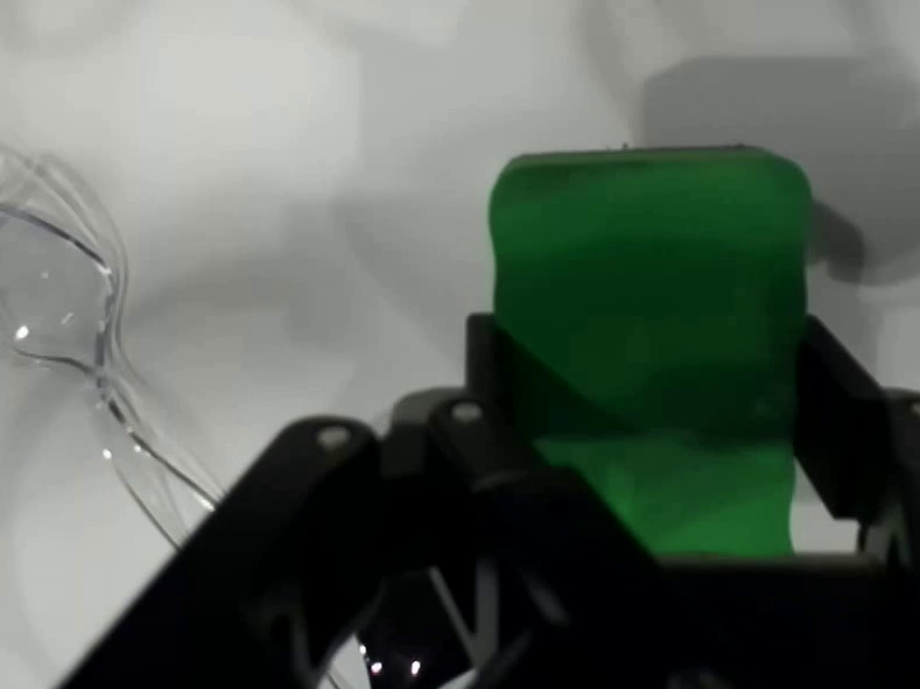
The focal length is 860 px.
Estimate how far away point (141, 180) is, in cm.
26.7
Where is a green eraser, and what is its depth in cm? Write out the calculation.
Pixel: (651, 236)
Opposite edges: (516, 345), (795, 353)
Size in the image = sqrt((795 - 516)^2 + (353 - 345)^2) = 279 px
Actual size: about 4.9 cm
Distance = focal length * actual size / size in the image = 860 * 4.9 / 279 = 15.1 cm
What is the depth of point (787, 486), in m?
0.151
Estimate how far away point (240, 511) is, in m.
0.101
